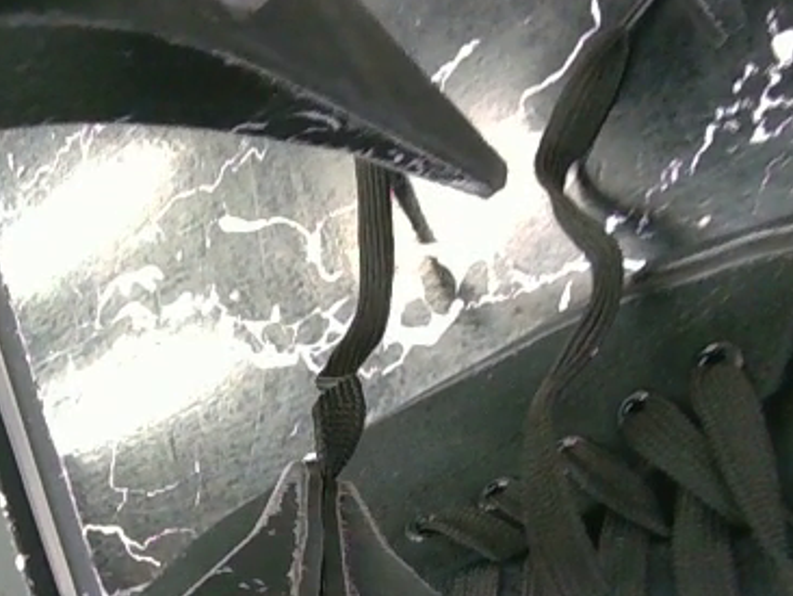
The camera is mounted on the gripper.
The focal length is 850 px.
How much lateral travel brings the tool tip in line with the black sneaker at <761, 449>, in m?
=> 0.076 right
